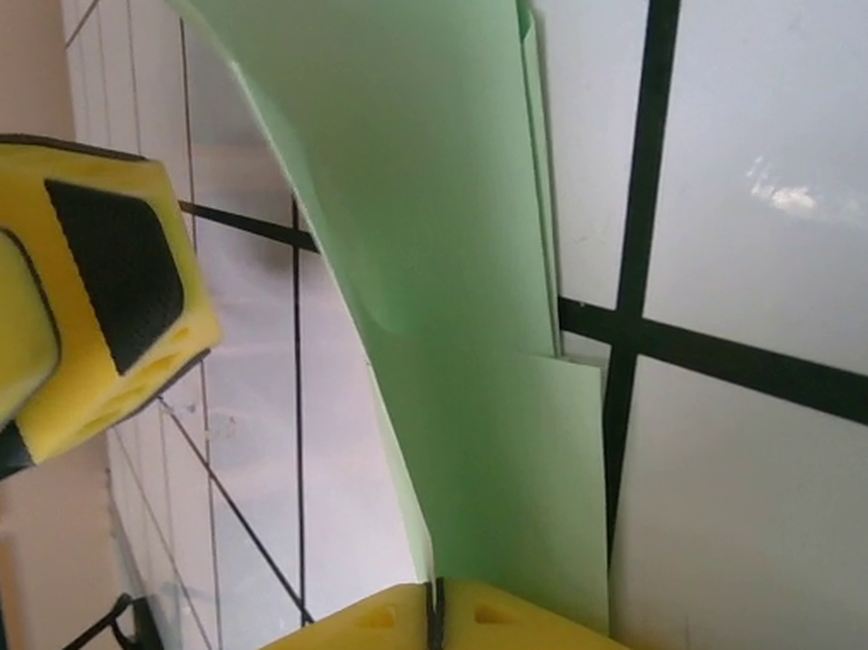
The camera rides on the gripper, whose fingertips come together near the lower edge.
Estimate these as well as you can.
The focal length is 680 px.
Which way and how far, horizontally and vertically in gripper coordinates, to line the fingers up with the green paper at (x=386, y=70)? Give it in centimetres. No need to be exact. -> left 1 cm and up 7 cm
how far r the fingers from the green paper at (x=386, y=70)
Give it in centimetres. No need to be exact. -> 7 cm
